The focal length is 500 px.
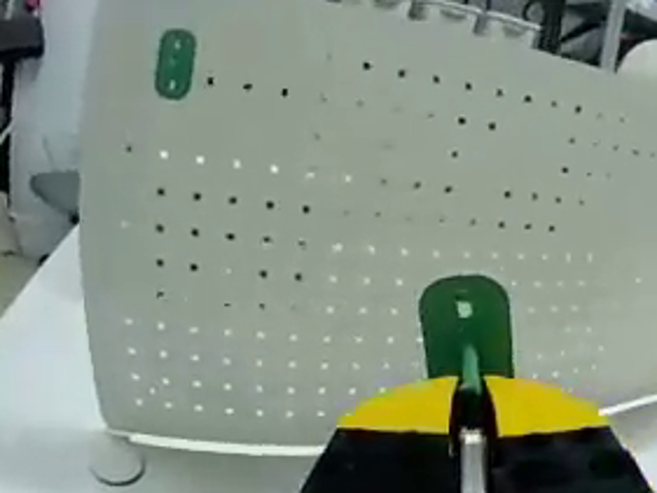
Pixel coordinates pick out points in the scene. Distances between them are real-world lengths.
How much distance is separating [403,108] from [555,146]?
13.4cm

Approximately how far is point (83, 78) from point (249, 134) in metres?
2.307

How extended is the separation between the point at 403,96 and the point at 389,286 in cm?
14.4

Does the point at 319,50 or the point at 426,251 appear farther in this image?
the point at 426,251

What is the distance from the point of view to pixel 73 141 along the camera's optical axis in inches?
88.87

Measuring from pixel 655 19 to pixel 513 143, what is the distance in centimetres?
291.0

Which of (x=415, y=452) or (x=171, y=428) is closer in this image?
(x=415, y=452)

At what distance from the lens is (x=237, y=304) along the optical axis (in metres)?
0.368

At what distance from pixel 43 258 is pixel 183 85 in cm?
239.1

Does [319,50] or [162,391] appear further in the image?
[162,391]

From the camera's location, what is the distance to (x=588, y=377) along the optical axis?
0.464 m

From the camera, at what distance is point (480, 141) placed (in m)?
0.349

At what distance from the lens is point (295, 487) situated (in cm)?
38.8

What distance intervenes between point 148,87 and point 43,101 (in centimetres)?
237.6

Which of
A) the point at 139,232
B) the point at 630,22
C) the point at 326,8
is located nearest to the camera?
the point at 326,8

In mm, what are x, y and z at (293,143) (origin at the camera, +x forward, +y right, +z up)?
(331, -25, 68)

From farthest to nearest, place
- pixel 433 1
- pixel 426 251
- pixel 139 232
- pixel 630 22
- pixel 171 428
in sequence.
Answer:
pixel 630 22, pixel 433 1, pixel 171 428, pixel 426 251, pixel 139 232

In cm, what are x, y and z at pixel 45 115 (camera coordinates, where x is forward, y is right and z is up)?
(218.8, -149.7, 55.6)

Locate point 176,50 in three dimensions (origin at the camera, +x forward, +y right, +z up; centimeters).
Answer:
(29.7, -10.6, 12.0)

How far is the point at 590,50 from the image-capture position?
2690 mm

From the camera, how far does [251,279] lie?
36.2 centimetres

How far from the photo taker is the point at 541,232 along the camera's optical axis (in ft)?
1.270

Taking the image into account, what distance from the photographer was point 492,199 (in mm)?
368
